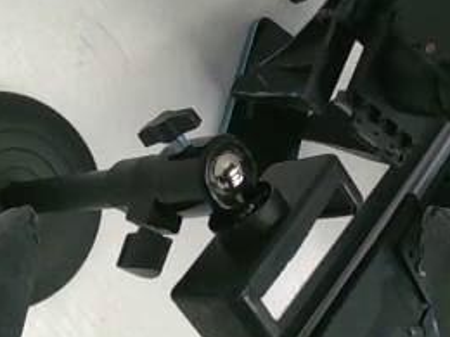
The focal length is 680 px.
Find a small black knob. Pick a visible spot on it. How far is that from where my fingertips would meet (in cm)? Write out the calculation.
Where the fingertips would meet: at (228, 222), depth ≈ 14.9 cm
Small black knob: at (168, 125), depth ≈ 22.2 cm
Forward = object depth − fingertip depth = 22.2 − 14.9 = 7.3 cm
Right of the fingertips ≈ -2.0 cm
Down from the fingertips ≈ -2.3 cm
Total distance = √(forward² + right² + down²) = √(7.3² + (-2.0)² + (-2.3)²) = 7.9 cm
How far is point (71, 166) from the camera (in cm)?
37.0
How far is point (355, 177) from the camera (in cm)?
55.9
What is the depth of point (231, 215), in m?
0.23
